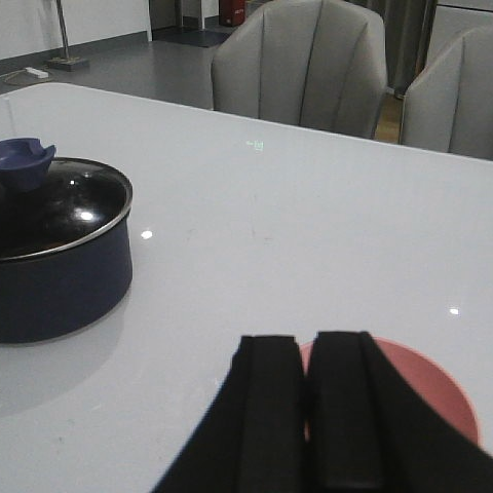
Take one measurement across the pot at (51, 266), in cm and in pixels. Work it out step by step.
Actual size ≈ 16.2 cm
Edge pixels: (50, 146), (50, 337)
Apparent size = 337 − 146 = 191 px
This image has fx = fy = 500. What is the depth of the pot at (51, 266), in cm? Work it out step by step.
Distance = focal length × actual size / apparent size = 500 × 16.2 / 191 = 42.4 cm
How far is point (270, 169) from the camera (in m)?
0.769
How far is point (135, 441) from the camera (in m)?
0.353
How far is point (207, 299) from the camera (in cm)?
49.0
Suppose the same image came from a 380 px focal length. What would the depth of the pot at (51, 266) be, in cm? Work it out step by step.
Distance = focal length × actual size / apparent size = 380 × 16.2 / 191 = 32.2 cm
